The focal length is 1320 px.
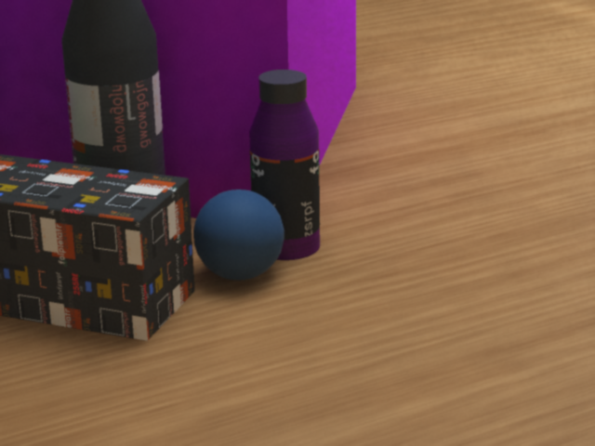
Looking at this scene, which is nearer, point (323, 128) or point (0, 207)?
point (0, 207)

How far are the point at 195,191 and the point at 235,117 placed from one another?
0.209 ft

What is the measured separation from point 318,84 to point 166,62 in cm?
14.5

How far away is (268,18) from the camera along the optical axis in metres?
0.853

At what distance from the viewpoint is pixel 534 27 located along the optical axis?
4.406 ft

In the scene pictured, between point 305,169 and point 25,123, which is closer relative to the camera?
point 305,169

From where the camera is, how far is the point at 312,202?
2.792 feet

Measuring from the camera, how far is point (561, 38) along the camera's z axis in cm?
130.5

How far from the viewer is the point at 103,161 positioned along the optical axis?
33.41 inches

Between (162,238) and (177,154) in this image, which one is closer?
(162,238)

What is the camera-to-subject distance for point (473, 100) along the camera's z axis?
113.9 centimetres

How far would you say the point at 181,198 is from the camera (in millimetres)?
783

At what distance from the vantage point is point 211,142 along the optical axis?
897 mm

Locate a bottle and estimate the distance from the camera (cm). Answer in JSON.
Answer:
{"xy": [287, 160], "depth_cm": 83.0}

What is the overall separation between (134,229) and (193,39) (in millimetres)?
184

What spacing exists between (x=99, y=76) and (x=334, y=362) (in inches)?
9.41

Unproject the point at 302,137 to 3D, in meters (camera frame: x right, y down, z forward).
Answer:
(0.003, -0.053, 0.828)

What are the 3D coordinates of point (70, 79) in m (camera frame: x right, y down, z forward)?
(-0.144, -0.091, 0.839)
